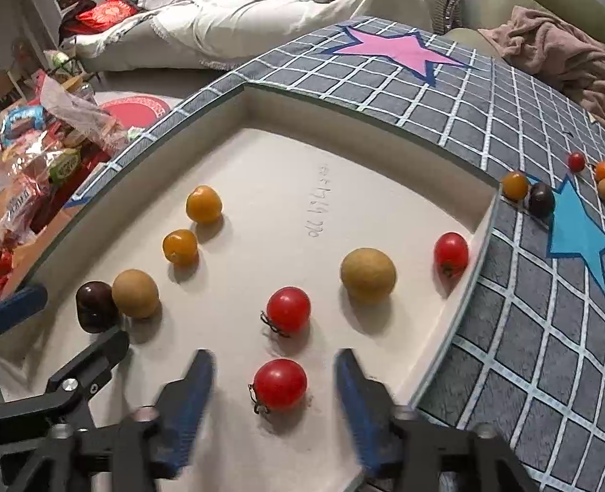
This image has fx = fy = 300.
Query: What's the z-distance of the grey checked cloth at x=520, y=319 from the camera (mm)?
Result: 139 millimeters
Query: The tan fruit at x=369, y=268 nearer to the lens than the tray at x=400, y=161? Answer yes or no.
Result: yes
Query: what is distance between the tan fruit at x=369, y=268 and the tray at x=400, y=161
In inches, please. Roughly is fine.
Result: 4 inches
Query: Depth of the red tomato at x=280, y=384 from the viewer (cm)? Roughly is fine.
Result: 11 centimeters
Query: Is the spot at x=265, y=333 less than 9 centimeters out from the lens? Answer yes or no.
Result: no
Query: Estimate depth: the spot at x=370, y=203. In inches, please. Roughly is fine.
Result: 7 inches
